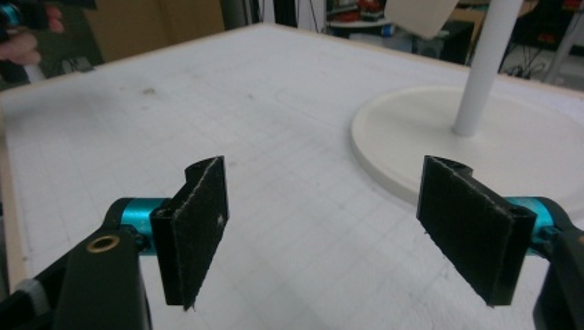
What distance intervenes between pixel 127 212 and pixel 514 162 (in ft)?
0.88

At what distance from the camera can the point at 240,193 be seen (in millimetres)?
246

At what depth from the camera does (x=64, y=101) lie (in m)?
0.43

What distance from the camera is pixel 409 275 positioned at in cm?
17.9

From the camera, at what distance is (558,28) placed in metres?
2.15

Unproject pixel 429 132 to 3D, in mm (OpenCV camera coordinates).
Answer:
(127, -29, 277)

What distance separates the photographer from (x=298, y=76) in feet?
1.44

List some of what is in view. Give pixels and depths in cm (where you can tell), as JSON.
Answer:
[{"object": "spatula", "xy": [420, 15]}, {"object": "post", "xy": [482, 68], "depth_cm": 23.2}]

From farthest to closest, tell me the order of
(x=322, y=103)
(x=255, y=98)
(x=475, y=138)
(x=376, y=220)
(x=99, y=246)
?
(x=255, y=98)
(x=322, y=103)
(x=475, y=138)
(x=376, y=220)
(x=99, y=246)

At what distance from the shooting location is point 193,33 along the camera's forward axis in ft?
6.17

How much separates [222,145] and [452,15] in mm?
2492

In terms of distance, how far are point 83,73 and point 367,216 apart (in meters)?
0.55

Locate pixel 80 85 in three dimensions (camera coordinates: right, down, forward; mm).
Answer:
(-333, -124, 468)

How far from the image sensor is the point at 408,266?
18.3 centimetres

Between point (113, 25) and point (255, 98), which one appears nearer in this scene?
point (255, 98)

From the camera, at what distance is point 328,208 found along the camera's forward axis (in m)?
0.23

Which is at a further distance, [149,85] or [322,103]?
[149,85]

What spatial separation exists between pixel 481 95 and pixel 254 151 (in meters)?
0.20
